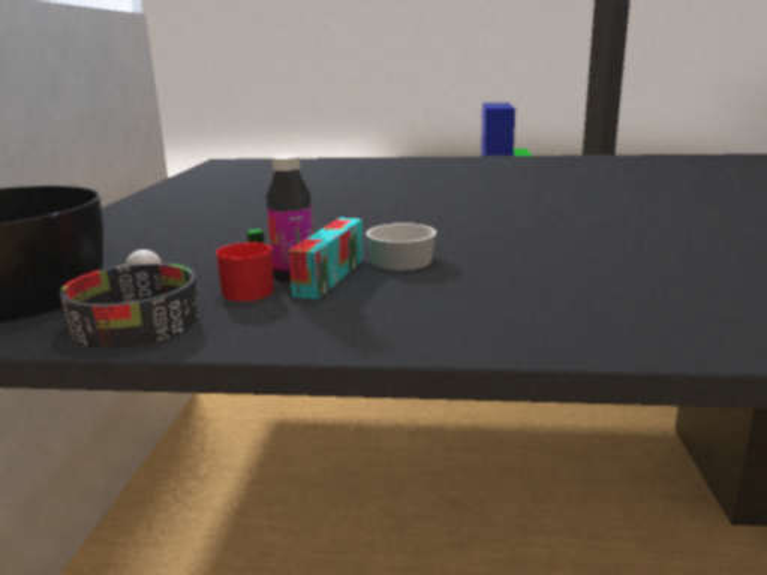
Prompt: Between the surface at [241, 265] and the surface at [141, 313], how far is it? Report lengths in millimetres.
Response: roughly 127 millimetres

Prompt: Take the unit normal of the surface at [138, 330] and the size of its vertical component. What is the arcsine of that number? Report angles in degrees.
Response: roughly 4 deg

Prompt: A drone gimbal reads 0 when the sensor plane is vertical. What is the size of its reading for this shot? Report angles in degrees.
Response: roughly 20 deg

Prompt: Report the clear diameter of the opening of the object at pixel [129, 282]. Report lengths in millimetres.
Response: roughly 113 millimetres

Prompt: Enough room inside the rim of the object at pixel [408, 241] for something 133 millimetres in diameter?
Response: no

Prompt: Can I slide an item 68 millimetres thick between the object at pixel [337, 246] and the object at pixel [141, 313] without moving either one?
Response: yes

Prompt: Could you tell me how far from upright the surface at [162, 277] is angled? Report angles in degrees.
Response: roughly 3 deg

